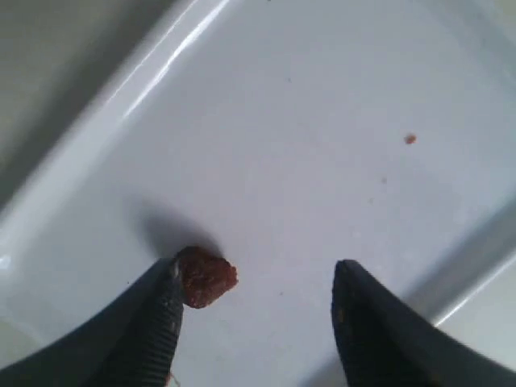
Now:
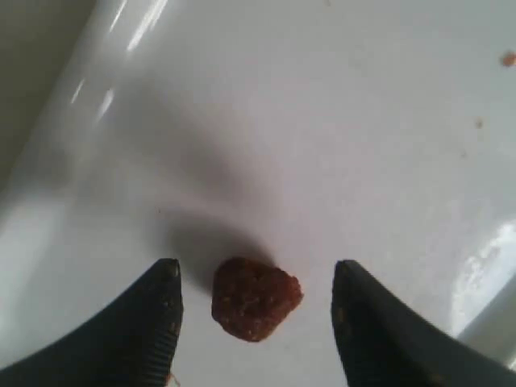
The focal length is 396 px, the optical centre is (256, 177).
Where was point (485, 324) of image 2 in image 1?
hidden
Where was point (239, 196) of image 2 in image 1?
[200, 200]
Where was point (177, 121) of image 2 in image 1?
[160, 140]
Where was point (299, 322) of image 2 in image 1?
[235, 302]
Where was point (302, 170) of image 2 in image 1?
[248, 186]
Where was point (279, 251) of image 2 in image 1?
[225, 245]
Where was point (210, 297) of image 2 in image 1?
hidden
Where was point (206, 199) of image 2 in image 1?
[175, 199]
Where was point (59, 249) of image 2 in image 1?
[61, 224]
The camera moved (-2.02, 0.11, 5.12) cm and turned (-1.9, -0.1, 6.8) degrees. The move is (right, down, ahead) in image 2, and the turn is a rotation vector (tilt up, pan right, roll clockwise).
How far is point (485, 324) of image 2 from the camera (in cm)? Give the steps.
Match in image 1: hidden, so can't triangulate
Estimated depth ≈ 15.9 cm
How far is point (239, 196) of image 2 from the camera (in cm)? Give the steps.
Match in image 1: (200, 200)
Lens distortion: small
Without the rotation = (200, 200) rotated by (1.9, 0.1, -6.8) degrees = (203, 193)
Parallax in x = 203 - 239 = -36 px
Pixels from centre = 203 - 256 = -53 px
Depth = (focal length * move right - pixels from centre * move ahead) / parallax = (396 * (-2.02) - (-53) * 5.12) / (-36) = (-799.92 - (-271.36)) / (-36) = -528.56 / (-36) = 14.7 cm
